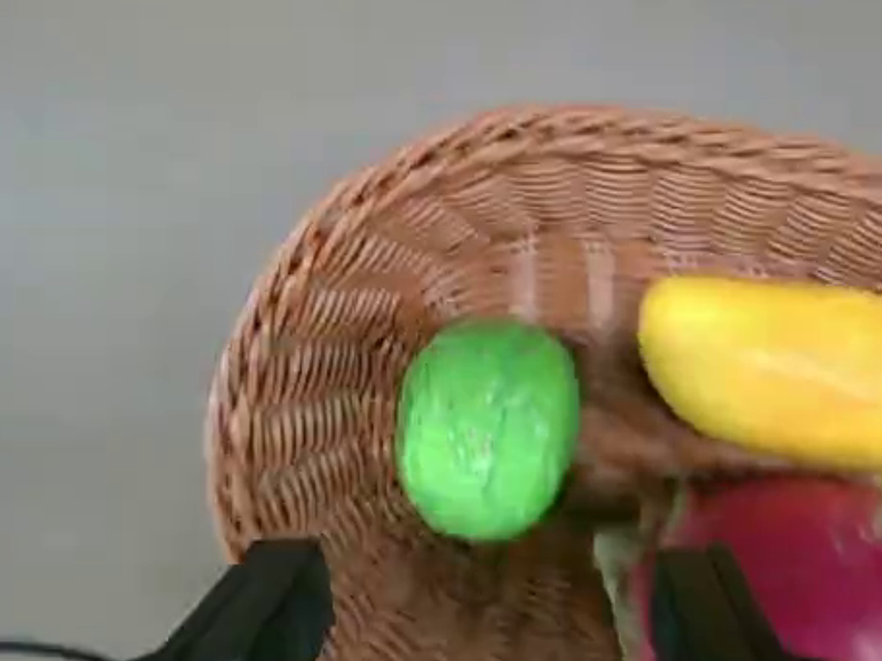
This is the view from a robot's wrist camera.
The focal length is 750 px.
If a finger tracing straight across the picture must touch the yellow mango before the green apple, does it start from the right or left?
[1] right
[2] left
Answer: 1
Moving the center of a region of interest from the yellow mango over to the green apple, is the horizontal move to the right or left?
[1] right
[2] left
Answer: 2
